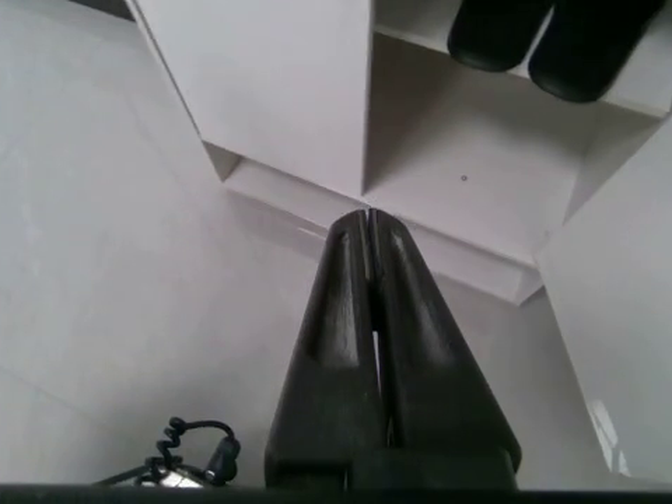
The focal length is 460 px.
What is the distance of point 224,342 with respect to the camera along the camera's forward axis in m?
0.769

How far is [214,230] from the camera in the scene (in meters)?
0.836

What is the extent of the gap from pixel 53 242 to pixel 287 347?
50.0 centimetres

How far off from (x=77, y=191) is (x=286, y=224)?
437 mm

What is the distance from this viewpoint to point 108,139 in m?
0.940

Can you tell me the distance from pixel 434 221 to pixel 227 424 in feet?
1.494

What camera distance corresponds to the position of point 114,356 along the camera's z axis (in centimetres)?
77.7

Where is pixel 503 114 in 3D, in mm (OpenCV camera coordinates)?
(257, -213, 700)

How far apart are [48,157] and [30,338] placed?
378mm

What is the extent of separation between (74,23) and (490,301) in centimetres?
108.2

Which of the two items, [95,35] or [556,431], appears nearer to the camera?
[556,431]

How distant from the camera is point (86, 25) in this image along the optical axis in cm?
102.2

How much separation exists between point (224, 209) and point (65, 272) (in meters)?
0.318

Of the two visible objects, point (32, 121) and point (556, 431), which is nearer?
point (556, 431)

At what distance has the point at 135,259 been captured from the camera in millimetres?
831

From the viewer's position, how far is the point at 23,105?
99.6cm

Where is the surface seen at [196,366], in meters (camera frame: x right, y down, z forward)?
(-0.234, 0.191, 0.760)

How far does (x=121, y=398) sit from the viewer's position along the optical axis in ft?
2.466

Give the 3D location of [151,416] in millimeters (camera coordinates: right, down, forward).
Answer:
(-301, 269, 739)

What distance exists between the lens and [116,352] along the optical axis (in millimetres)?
778
